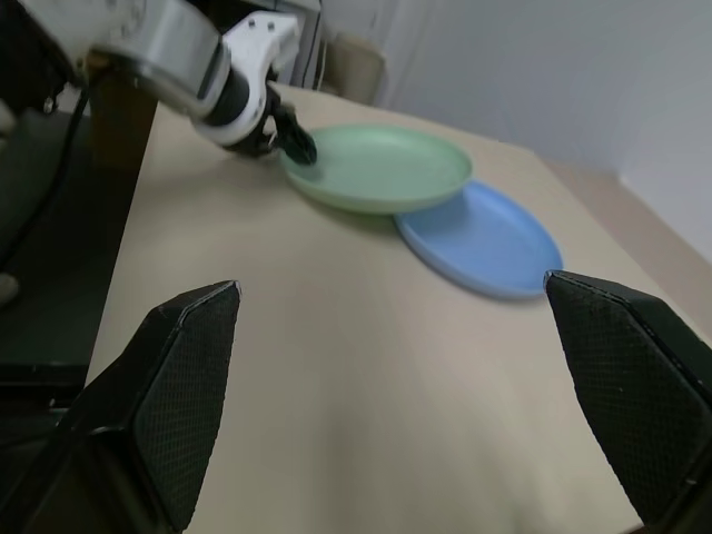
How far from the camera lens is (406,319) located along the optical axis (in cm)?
32.3

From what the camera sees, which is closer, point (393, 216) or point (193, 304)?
point (193, 304)

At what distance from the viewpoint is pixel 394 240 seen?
0.40 m

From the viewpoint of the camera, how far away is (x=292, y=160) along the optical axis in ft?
1.40

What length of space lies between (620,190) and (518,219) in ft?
1.30

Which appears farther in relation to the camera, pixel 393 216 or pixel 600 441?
pixel 393 216

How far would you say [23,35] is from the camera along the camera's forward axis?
0.692 feet

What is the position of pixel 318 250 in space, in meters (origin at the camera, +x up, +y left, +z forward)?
(0.012, 0.025, 0.354)

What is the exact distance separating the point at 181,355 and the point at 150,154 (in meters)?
0.36

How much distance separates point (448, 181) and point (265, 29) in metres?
0.21

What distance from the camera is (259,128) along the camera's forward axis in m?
0.37

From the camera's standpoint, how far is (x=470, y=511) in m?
0.23

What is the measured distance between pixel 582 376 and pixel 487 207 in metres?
0.43

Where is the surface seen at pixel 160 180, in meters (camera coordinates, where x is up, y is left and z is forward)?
(0.069, 0.154, 0.355)

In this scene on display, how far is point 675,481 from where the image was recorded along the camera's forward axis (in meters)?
0.06

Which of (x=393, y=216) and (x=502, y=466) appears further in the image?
(x=393, y=216)

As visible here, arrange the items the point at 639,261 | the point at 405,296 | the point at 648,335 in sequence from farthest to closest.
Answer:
the point at 639,261
the point at 405,296
the point at 648,335

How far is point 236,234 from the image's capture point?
33.8cm

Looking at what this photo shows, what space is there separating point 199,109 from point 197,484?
0.956 ft

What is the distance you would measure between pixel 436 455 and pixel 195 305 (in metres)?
0.21

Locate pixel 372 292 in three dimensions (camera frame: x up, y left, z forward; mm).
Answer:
(-20, -17, 337)

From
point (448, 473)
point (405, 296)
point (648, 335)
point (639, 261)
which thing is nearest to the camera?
point (648, 335)

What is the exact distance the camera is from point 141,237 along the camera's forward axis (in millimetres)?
307
